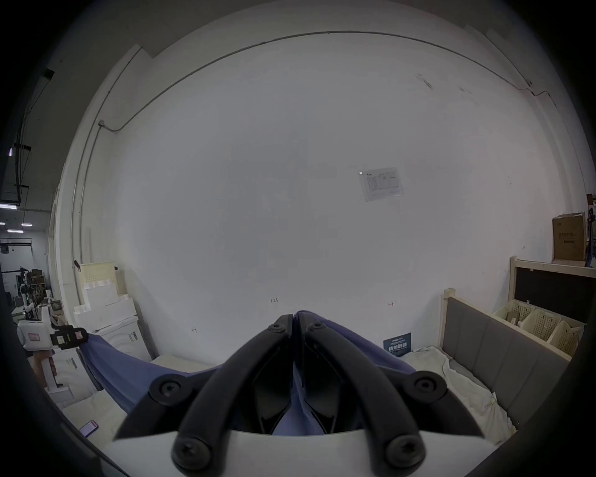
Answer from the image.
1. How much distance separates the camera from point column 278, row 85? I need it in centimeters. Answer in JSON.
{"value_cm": 86.9}
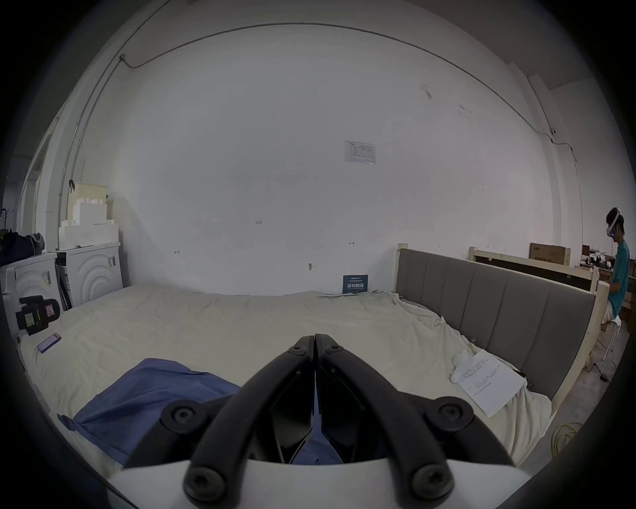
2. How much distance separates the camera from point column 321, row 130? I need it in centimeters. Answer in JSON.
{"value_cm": 112.9}
